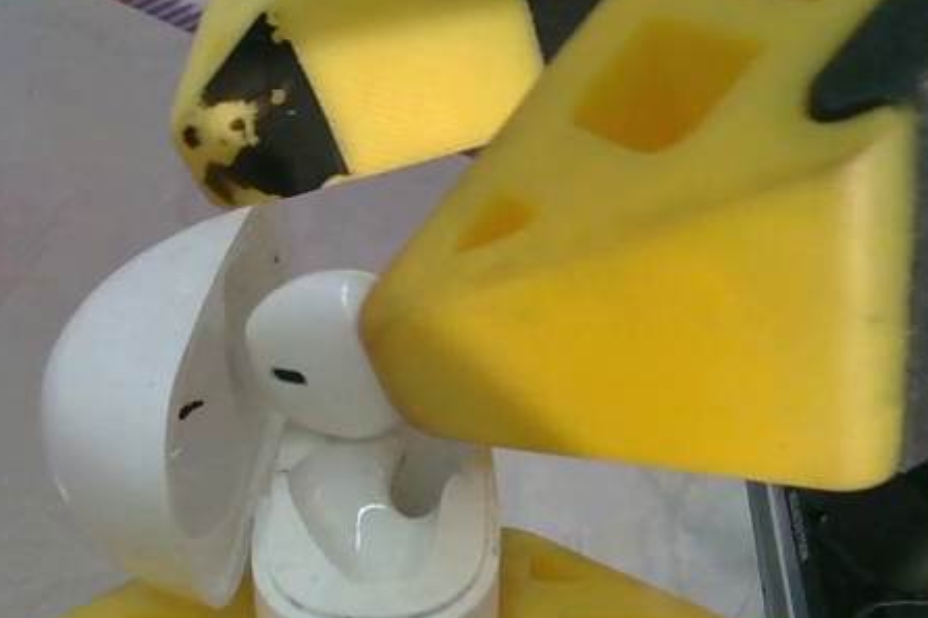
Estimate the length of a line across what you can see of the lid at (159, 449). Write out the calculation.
Actual size ≈ 3.0 cm
Edge pixels: (158, 584), (163, 241)
Size in pixels = √((163 - 158)² + (584 - 241)²) = 343 px
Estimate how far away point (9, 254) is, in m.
0.38
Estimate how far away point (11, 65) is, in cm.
50.2
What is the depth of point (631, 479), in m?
0.41
